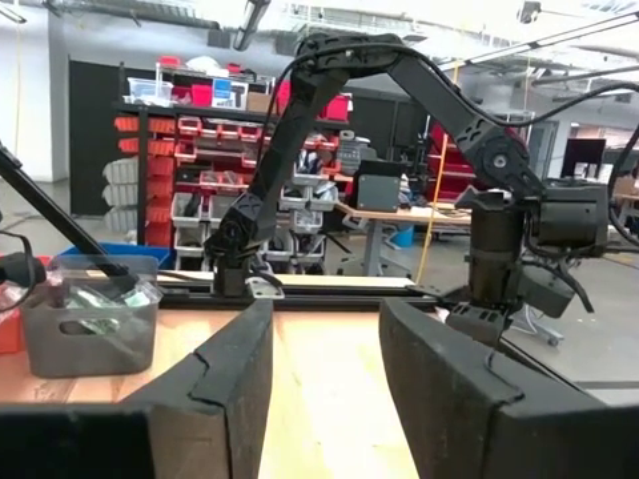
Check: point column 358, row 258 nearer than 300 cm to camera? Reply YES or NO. NO
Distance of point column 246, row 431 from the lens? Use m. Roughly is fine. 0.07 m
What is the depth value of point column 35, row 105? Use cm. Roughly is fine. 431 cm
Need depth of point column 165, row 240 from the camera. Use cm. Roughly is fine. 242 cm
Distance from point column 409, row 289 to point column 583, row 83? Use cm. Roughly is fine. 568 cm
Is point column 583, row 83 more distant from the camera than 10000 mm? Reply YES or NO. NO
